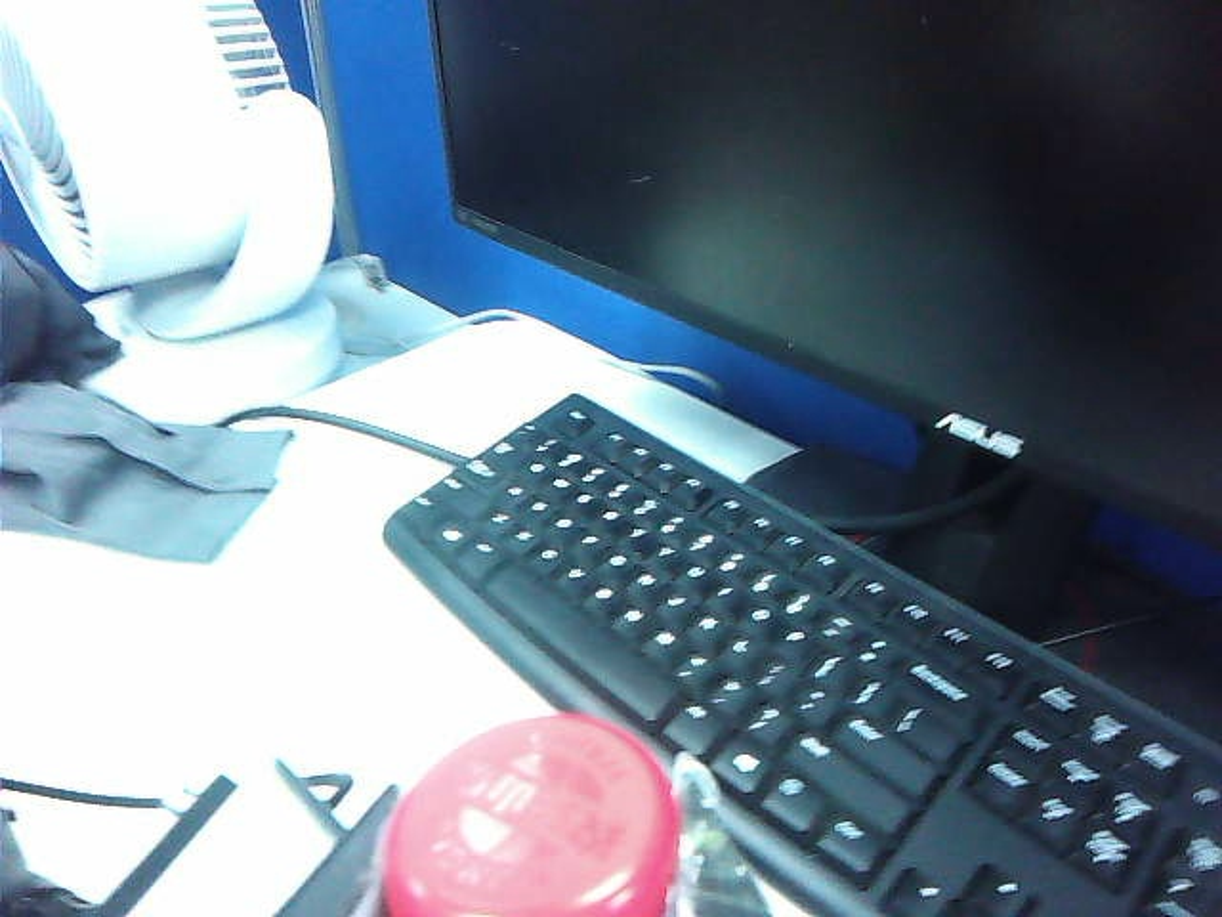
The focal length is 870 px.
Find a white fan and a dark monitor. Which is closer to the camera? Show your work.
White fan: at (167, 163), depth ≈ 51.7 cm
Dark monitor: at (948, 205), depth ≈ 28.9 cm
Compare the depths: 28.9 < 51.7
Answer: dark monitor
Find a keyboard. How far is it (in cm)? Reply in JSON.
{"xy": [913, 763], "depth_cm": 33.5}
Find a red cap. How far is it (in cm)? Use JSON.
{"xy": [548, 816], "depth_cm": 8.6}
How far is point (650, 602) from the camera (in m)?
0.400
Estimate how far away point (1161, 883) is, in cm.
29.7
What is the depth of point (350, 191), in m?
0.809
